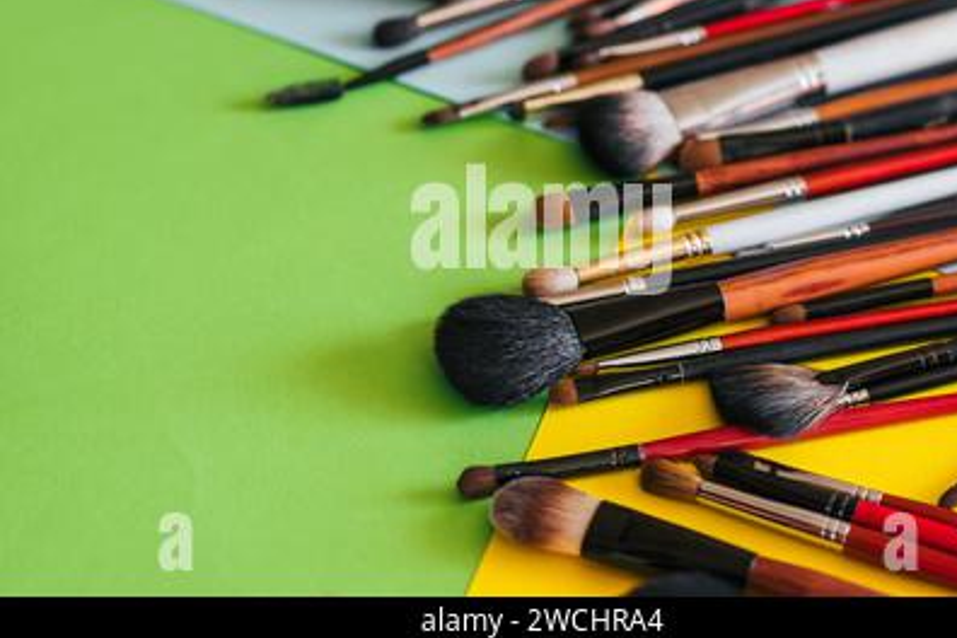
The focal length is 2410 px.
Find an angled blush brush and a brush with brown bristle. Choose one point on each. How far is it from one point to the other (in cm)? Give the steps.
Angled blush brush: pixel (576, 334), depth ≈ 70.5 cm
Brush with brown bristle: pixel (641, 540), depth ≈ 66.0 cm
Gap in the image plane ≈ 5.8 cm
Depth gap = 70.5 - 66.0 = 4.5 cm
Total distance = sqrt(gap in the image plane^2 + depth gap^2) = sqrt(5.8^2 + 4.5^2) = 7.3 cm
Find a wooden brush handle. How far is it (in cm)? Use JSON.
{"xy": [851, 153], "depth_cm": 76.5}
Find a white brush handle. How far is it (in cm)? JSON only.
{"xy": [873, 201], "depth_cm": 74.7}
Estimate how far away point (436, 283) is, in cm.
73.6
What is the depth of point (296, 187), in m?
0.760
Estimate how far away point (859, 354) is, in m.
0.714
